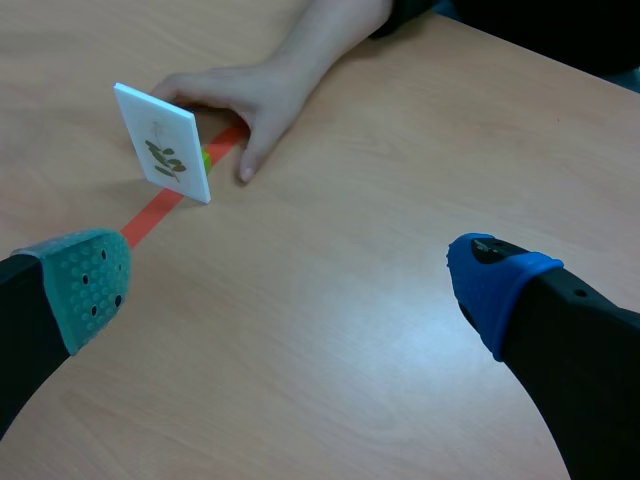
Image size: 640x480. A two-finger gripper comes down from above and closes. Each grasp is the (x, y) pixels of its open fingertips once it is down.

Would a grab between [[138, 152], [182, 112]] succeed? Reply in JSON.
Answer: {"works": true}

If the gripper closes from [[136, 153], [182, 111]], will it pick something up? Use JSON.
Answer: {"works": true}

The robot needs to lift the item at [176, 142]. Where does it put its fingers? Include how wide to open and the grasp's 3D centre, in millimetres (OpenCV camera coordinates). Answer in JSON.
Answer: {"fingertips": [[116, 113], [213, 149]], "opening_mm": 84, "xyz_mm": [-123, -82, 296]}

